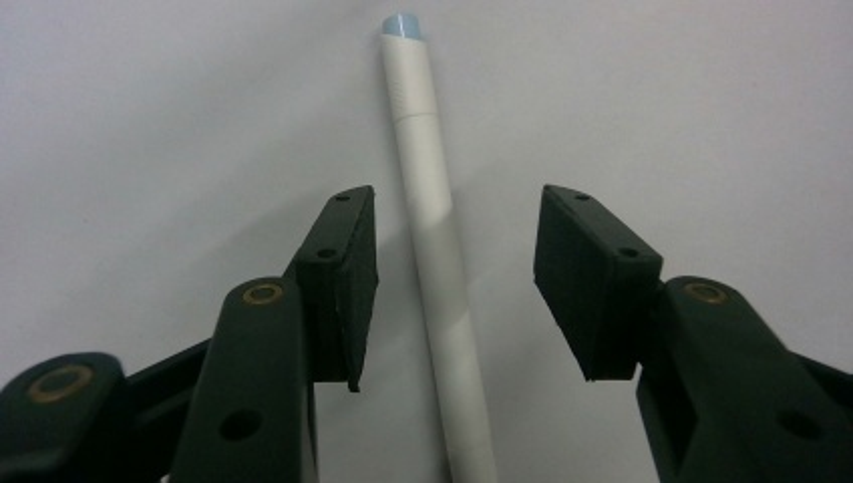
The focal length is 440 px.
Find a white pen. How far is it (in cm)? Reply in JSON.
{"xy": [433, 250], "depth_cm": 12.0}
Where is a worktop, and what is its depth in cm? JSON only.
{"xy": [151, 121], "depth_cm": 12.3}
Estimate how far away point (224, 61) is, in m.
0.125
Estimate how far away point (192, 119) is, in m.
0.124
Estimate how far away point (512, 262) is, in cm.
13.2
